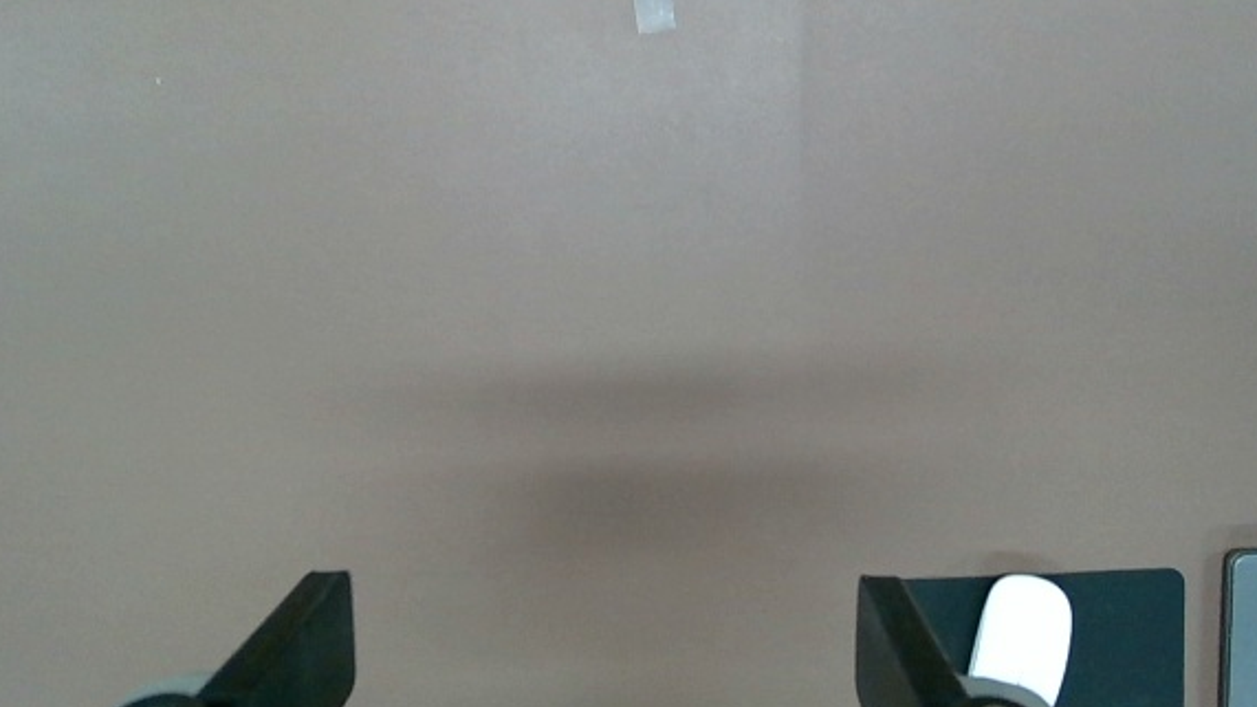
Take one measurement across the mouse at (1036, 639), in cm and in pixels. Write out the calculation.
Actual span ≈ 5.6 cm
Edges: (981, 620), (1068, 650)
Span in the image = sqrt((1068 - 981)^2 + (650 - 620)^2) = 92 px
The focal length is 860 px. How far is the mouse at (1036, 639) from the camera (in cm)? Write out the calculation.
Distance from the camera = focal length * actual span / span in the image = 860 * 5.6 / 92 = 52.3 cm
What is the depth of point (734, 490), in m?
0.563
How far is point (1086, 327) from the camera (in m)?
0.544
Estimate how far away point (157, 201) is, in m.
0.557
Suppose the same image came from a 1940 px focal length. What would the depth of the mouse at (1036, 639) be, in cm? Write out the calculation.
Distance from the camera = focal length * actual span / span in the image = 1940 * 5.6 / 92 = 118.1 cm
